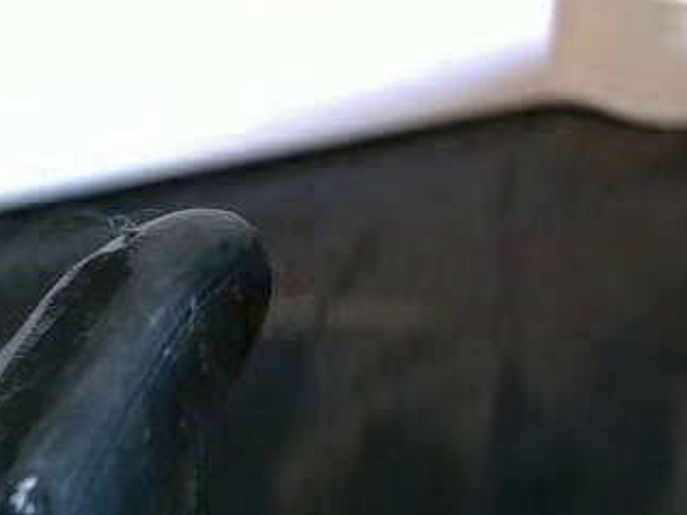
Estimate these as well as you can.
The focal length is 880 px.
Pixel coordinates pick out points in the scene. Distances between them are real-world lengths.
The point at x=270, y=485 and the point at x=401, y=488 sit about 0.7 inches from each other.
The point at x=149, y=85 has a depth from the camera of 6.2 inches.
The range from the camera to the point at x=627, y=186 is 6.3 inches.
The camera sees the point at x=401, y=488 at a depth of 4.7 inches.
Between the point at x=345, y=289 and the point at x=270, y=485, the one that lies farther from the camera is the point at x=345, y=289.
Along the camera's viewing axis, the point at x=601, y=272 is 5.7 inches out.
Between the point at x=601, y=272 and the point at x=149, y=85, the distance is 3.4 inches.
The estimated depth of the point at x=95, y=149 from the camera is 6.4 inches.
